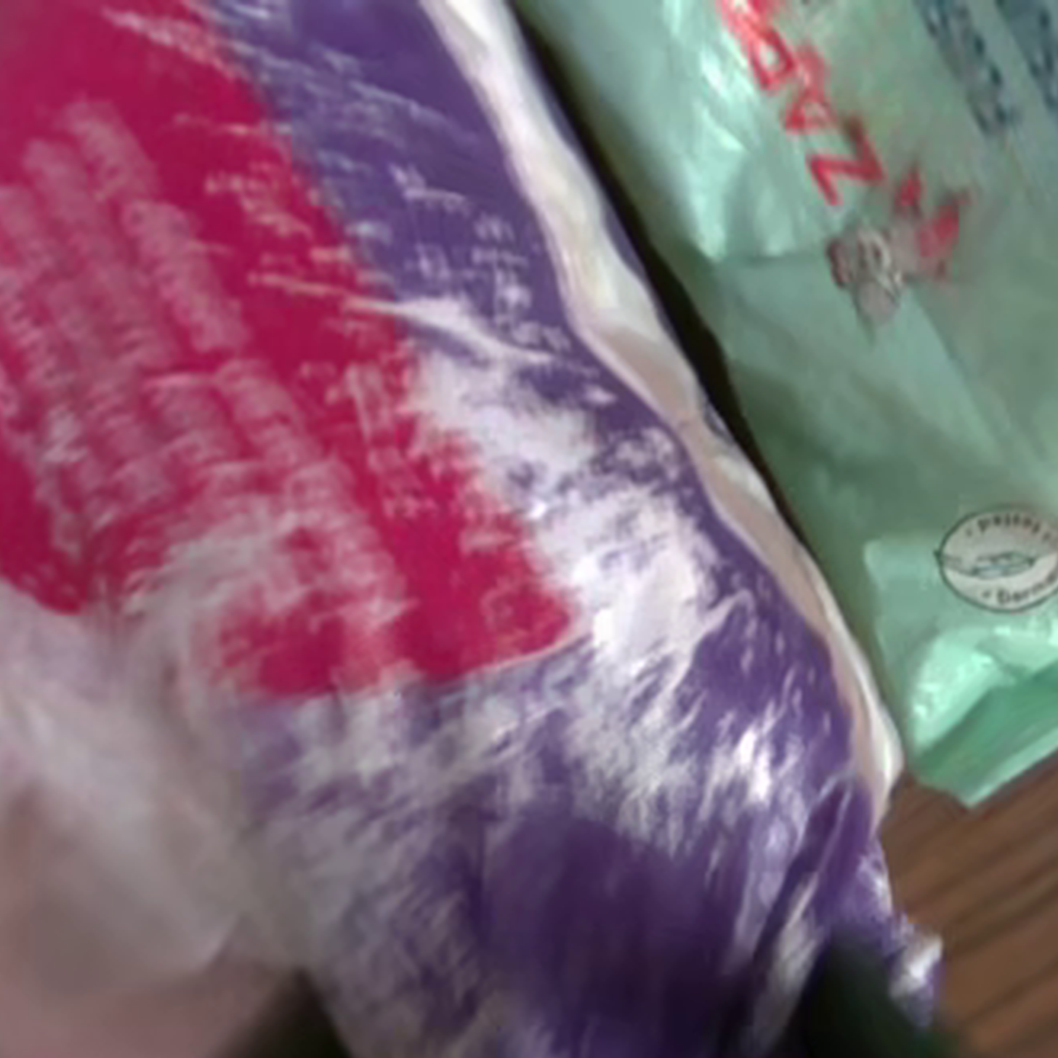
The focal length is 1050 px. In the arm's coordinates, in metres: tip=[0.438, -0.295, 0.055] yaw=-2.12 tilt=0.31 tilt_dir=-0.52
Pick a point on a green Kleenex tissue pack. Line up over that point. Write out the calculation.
Green Kleenex tissue pack: at (1017, 213)
Spot straight below the gripper: (600, 749)
Error right in the image: about 0.042 m
Error up in the image: about 0.069 m
Image right, in the arm's axes = (cos(yaw), sin(yaw)) = (cos(-2.12), sin(-2.12)) = (-0.522, -0.853)
Image up, in the arm's axes = (-sin(yaw), cos(yaw)) = (0.853, -0.522)
Move = error right * image right + error up * image up = 0.042 * (-0.522, -0.853) + 0.069 * (0.853, -0.522) = (0.037, -0.072) m
Target = tip + move = (0.438, -0.295) + (0.037, -0.072) = (0.475, -0.367) m
Distance to move = sqrt(0.037^2 + (-0.072)^2) = 0.081 m
Lined up to begin with (within 0.02 m)? 0.081 >= 0.02, so no
